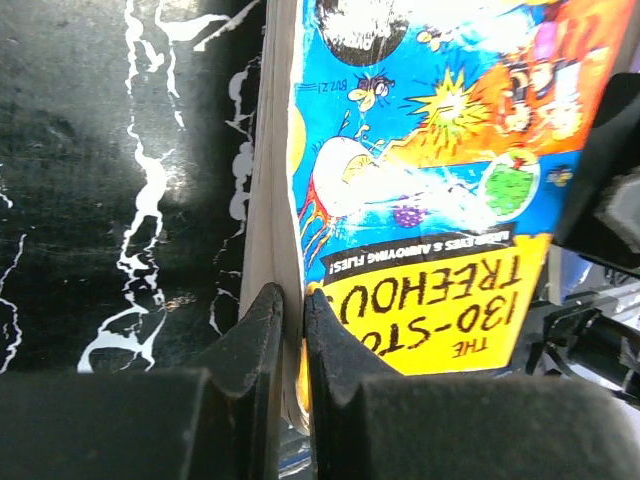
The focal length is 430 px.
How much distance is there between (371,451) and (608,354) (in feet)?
1.744

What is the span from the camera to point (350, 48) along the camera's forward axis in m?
0.133

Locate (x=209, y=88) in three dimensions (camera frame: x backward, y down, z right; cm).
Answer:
(-13.6, -4.8, -3.5)

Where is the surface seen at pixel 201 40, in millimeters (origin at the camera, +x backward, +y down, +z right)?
(-129, -60, -36)

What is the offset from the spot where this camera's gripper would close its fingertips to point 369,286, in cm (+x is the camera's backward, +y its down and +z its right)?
(-1.6, -0.2, 2.8)

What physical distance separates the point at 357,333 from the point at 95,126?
0.383 feet

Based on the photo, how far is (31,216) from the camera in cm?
11.7

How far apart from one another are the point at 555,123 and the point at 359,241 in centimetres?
9.2

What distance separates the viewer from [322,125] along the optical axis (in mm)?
137

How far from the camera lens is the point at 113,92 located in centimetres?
11.9

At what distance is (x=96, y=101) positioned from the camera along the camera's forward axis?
117 mm

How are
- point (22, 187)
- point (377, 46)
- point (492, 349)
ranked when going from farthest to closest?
1. point (492, 349)
2. point (377, 46)
3. point (22, 187)

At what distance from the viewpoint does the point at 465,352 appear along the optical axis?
199mm

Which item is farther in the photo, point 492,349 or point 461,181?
point 492,349

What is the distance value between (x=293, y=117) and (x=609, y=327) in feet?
1.572

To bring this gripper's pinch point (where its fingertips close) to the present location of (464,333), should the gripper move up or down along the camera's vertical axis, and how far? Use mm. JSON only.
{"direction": "down", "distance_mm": 23}

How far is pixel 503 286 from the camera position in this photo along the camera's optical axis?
19.3 cm

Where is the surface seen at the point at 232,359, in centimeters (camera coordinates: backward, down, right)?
(-8.4, 2.3, -1.7)

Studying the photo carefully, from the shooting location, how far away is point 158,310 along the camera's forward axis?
0.153 metres

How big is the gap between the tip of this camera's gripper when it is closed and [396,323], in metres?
0.051

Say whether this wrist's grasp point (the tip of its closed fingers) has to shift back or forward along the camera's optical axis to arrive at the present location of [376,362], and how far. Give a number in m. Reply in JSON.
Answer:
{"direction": "back", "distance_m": 0.063}

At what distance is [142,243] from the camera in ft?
0.461

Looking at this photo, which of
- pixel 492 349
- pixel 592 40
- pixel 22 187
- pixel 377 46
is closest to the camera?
pixel 22 187

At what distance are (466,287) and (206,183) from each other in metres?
0.114

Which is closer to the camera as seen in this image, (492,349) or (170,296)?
(170,296)

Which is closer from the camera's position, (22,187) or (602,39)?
(22,187)
